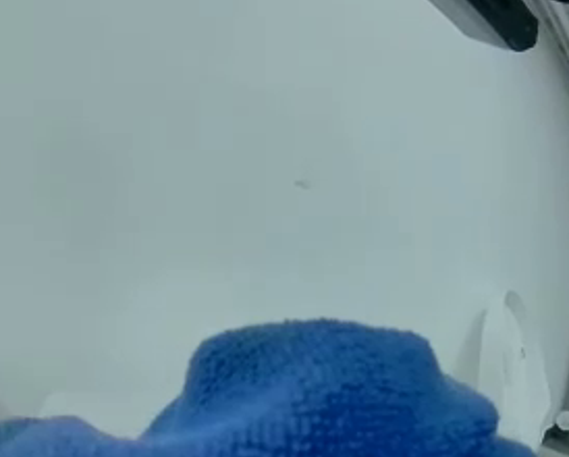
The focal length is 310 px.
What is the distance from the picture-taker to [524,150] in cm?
109.4

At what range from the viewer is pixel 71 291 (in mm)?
377

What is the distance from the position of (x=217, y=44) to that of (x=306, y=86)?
0.17 m

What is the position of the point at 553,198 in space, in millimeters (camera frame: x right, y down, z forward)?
(1332, -234, 1278)

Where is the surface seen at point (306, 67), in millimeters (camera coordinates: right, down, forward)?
(34, -307, 594)

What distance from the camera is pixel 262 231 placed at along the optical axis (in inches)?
20.33

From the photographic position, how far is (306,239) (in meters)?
0.55

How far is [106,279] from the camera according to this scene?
0.40m

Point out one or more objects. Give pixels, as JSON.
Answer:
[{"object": "blue cloth", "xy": [273, 451]}]

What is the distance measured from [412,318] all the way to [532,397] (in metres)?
0.63

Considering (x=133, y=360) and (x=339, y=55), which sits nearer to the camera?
(x=133, y=360)

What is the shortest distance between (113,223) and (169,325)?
159 mm

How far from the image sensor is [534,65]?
4.205 feet

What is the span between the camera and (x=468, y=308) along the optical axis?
2.602 feet

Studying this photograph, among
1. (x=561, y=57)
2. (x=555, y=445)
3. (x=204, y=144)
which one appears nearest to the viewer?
(x=204, y=144)

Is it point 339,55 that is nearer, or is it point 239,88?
point 239,88

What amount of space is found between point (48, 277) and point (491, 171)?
1.15 m

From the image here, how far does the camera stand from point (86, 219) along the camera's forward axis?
40.0cm
